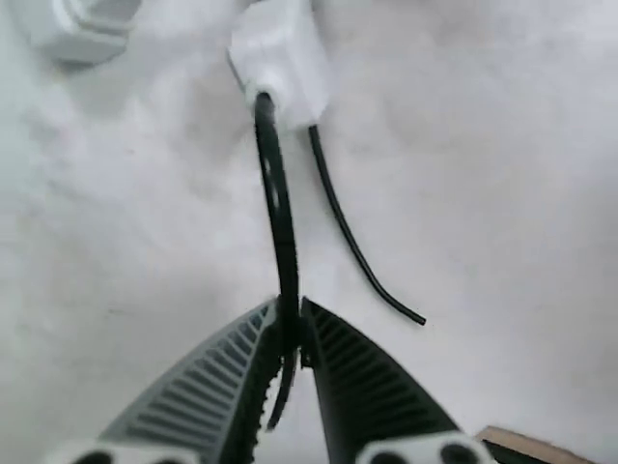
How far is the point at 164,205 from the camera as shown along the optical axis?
0.573ft

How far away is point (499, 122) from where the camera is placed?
0.15 meters

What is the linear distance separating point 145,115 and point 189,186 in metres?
0.03

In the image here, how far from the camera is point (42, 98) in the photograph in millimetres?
169

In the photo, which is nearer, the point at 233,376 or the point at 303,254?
the point at 233,376

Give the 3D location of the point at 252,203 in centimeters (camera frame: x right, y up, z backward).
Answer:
(-1.9, 0.9, -17.0)

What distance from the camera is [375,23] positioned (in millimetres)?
149

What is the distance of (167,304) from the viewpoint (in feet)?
0.61

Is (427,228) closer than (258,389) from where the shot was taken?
No

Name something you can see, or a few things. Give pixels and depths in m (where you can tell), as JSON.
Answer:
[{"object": "cable", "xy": [275, 213]}, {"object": "table", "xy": [502, 146], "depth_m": 0.155}, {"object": "plug", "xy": [283, 60]}]

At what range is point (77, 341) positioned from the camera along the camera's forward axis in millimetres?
196

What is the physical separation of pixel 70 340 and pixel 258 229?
102 mm

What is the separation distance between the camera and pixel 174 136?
167 millimetres

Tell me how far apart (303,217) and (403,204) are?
0.04 meters

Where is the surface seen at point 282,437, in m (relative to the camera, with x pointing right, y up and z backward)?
(-0.008, -0.092, -0.193)

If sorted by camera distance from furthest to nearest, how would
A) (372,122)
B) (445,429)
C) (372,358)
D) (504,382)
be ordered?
(504,382) → (372,122) → (372,358) → (445,429)

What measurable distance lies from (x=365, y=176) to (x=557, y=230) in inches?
2.85

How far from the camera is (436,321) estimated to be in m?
0.17
